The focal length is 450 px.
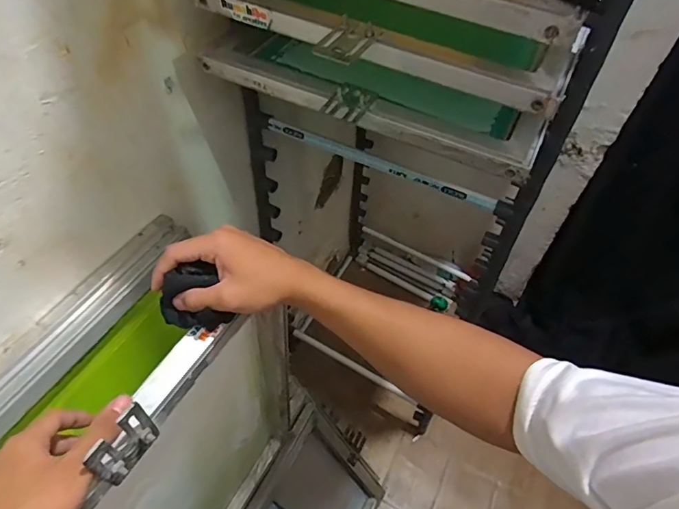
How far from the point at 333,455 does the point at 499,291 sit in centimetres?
94.5

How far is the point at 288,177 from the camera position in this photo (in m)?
1.176

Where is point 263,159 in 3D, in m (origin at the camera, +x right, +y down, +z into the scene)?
(-0.157, -0.197, 0.924)

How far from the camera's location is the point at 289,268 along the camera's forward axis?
0.420 metres

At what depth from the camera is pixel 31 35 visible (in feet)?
1.571

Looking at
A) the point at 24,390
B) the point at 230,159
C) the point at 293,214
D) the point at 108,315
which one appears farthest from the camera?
the point at 293,214

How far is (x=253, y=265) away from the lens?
1.349ft

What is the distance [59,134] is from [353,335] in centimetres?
44.5

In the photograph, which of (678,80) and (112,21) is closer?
(112,21)

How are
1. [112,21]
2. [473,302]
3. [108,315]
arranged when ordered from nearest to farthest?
[112,21] → [108,315] → [473,302]

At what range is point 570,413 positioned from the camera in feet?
0.978

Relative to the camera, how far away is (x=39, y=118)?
0.523 metres

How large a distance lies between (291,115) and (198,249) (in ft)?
1.593

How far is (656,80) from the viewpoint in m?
1.007

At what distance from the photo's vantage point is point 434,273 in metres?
1.727

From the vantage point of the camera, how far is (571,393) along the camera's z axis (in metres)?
0.311

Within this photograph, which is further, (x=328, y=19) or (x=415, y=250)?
(x=415, y=250)

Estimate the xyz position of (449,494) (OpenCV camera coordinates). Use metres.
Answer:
(0.327, 0.712, 1.317)

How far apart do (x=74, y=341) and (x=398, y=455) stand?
3.407 ft

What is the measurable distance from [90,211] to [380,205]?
117.0 centimetres

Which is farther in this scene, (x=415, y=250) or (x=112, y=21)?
(x=415, y=250)

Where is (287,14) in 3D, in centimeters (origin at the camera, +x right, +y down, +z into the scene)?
(-6.3, -28.9, 53.6)

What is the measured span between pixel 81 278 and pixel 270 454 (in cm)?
53.9
